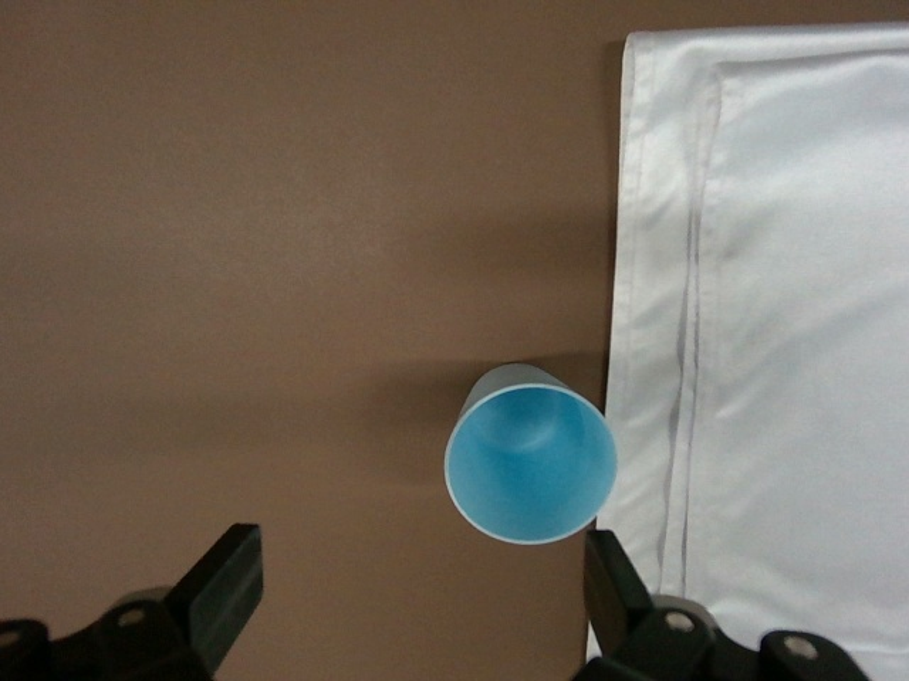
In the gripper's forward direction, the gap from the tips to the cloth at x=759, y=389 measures 15.6 centimeters.
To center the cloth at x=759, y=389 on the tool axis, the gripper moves 18.4 centimeters to the right and 2.4 centimeters up.
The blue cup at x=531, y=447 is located 16.7 centimeters from the end effector's fingertips.
